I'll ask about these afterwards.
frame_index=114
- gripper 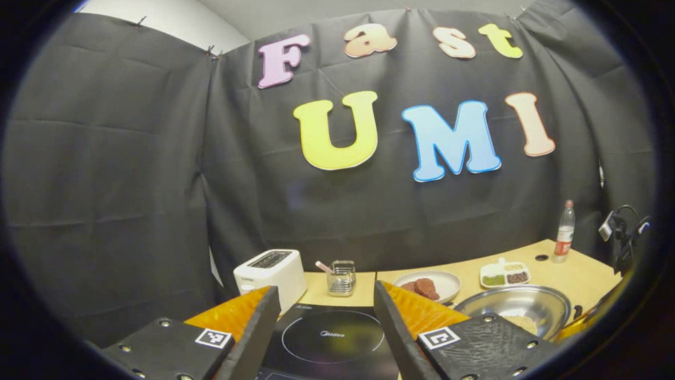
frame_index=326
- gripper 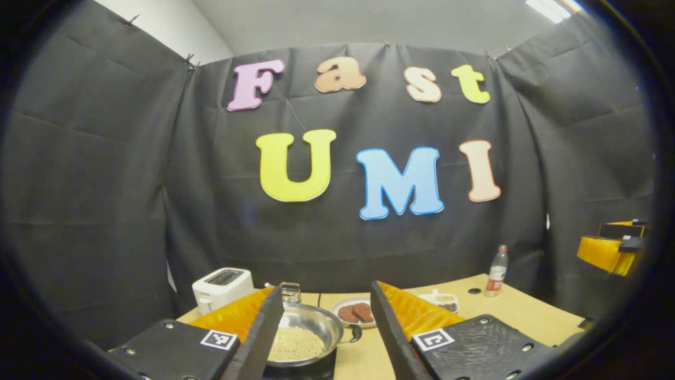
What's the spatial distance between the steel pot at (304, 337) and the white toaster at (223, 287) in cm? 29.2
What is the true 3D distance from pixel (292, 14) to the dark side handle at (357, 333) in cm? 273.4
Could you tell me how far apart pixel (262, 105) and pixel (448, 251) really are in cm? 120.3
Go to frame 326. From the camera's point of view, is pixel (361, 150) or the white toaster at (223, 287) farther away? pixel (361, 150)
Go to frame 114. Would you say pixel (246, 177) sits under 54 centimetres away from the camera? No
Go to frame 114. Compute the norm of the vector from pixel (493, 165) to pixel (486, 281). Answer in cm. 52.2
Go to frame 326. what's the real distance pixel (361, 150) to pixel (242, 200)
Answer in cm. 59.4
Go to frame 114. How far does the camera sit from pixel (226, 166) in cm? 95.7
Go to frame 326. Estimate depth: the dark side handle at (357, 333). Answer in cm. 53.2
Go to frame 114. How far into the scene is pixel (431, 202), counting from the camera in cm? 79.6
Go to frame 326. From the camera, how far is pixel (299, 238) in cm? 91.1
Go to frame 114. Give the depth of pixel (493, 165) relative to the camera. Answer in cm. 73.7
